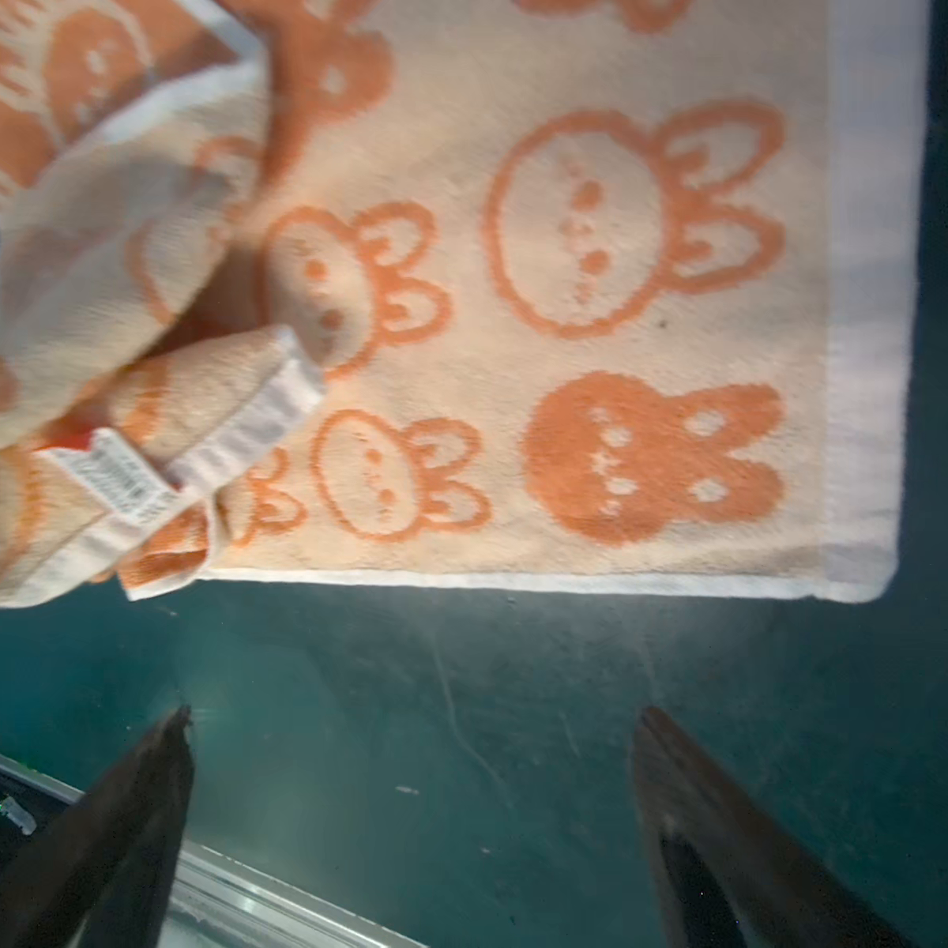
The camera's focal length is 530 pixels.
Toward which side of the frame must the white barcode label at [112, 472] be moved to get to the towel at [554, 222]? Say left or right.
right
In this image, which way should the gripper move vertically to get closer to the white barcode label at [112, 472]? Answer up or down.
up
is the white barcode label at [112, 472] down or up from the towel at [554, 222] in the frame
down
